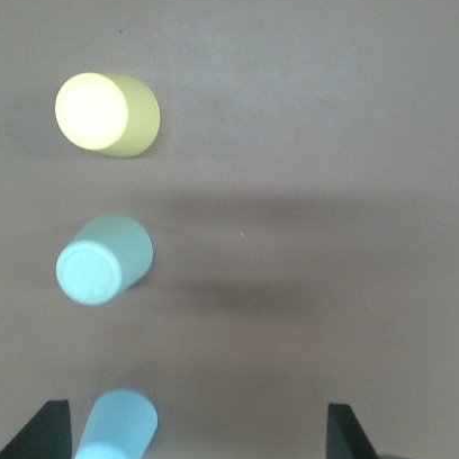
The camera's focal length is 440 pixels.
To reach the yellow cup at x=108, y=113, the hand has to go left.
